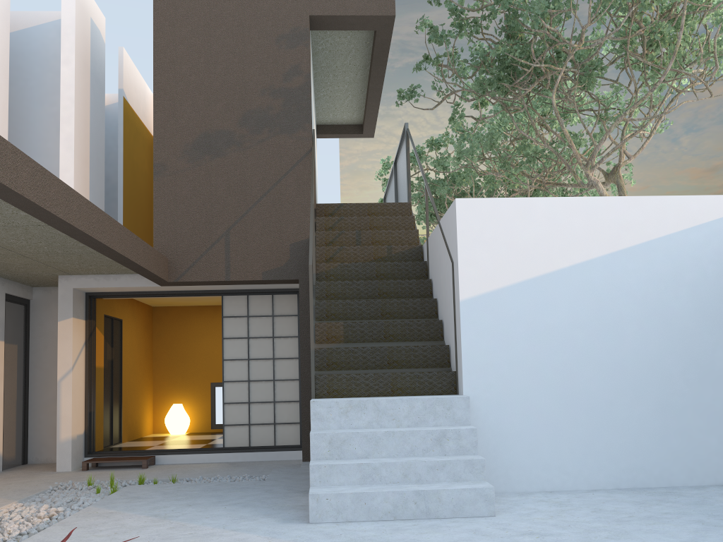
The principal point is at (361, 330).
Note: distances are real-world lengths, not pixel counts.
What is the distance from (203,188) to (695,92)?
520 cm

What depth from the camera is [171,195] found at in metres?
6.85

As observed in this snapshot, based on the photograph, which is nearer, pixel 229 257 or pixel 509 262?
pixel 509 262

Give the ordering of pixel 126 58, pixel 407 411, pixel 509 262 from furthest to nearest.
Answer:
pixel 126 58 > pixel 509 262 > pixel 407 411

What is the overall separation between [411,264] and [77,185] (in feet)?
13.3

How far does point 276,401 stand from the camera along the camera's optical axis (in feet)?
24.6

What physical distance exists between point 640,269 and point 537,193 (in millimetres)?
9212

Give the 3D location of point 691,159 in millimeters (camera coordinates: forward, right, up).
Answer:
(16941, 8971, 4624)

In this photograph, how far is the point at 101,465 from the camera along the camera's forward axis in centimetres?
725

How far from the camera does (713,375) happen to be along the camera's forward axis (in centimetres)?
480

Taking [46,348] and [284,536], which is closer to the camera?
[284,536]

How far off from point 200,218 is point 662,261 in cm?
462

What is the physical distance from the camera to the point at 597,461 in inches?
185

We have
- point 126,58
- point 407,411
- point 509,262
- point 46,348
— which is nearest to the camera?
point 407,411

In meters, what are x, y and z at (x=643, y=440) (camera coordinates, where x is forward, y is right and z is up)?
(4.73, 2.14, -0.84)

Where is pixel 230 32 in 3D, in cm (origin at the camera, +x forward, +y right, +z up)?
(703, -148, 335)

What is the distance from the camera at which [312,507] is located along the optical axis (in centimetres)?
383

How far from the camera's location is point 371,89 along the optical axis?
8949 millimetres

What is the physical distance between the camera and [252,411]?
24.5ft

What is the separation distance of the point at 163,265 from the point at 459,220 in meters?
3.38

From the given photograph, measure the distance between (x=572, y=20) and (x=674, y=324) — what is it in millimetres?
16899

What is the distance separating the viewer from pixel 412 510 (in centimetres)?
386

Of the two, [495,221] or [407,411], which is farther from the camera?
[495,221]
